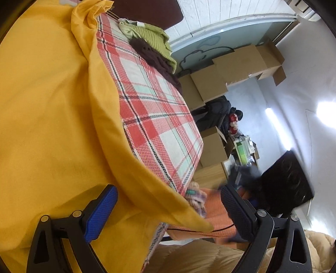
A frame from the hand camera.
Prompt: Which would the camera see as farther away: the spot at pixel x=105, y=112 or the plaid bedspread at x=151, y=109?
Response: The plaid bedspread at x=151, y=109

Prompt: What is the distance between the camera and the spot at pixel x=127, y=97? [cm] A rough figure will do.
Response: 22 cm

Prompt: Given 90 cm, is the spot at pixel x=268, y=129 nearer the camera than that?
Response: No

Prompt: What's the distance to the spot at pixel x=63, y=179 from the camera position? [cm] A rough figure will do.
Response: 8 cm

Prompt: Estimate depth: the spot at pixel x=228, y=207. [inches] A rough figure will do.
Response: 3 in

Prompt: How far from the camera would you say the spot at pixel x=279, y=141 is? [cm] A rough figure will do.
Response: 202 cm

